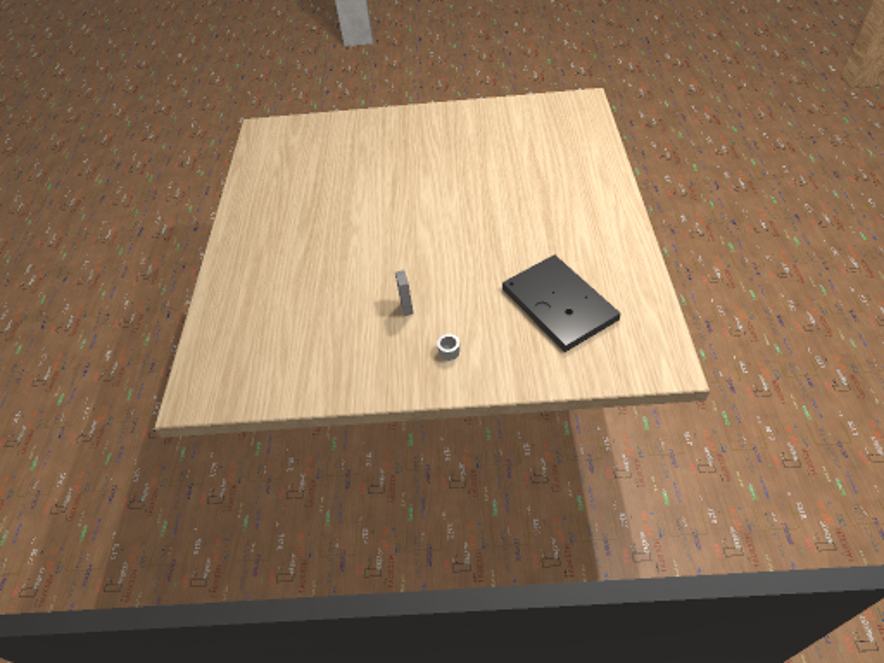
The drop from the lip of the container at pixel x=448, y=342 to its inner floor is 0.02 m.
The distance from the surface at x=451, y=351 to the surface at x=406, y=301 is 0.12 m.
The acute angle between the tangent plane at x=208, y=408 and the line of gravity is 90°.
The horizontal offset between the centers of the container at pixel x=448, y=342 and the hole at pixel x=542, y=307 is 0.17 m.
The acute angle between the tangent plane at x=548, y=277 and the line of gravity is 90°.
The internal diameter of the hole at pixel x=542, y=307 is 0.03 m.
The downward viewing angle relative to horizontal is 51°.
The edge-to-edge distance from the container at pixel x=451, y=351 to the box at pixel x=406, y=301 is 0.08 m.
